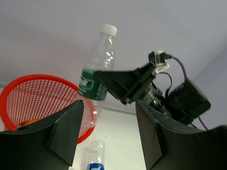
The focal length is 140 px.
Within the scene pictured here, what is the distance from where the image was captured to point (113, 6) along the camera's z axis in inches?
20.47

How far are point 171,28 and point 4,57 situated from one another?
71.9 centimetres

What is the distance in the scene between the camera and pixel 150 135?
8.8cm

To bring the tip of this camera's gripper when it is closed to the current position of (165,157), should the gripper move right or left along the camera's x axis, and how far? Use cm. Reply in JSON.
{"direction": "right", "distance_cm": 3.1}

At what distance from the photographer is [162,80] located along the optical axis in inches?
33.65

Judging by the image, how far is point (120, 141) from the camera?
2.338ft

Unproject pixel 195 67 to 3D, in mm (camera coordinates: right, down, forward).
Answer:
(508, -121, 865)

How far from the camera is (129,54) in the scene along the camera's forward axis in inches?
26.53

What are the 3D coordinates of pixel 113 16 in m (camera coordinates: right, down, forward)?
(-0.002, -0.277, 0.544)

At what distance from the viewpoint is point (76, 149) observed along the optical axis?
0.553 m

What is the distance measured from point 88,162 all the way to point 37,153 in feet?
1.801

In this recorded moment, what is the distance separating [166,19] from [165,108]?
481mm

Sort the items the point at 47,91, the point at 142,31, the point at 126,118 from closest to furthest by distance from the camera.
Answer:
the point at 47,91, the point at 142,31, the point at 126,118

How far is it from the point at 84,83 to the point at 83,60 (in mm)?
370

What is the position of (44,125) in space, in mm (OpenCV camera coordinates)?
(-40, 22, 79)

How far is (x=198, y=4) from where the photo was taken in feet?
1.997

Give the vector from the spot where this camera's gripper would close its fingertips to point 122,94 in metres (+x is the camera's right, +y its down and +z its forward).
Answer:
(0.022, -0.001, 0.126)

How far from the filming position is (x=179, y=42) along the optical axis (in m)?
0.708

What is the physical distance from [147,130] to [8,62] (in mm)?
647

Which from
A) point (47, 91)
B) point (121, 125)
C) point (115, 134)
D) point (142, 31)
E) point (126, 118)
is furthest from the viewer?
point (126, 118)

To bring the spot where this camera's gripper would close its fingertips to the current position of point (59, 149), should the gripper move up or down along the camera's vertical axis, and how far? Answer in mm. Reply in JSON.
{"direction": "down", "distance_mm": 22}

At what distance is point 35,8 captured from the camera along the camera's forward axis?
0.459 metres

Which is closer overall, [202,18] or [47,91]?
[47,91]

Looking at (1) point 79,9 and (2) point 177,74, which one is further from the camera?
(2) point 177,74

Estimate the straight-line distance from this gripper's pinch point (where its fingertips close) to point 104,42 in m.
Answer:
0.177

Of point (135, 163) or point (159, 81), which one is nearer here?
point (135, 163)

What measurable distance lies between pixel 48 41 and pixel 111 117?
0.511 meters
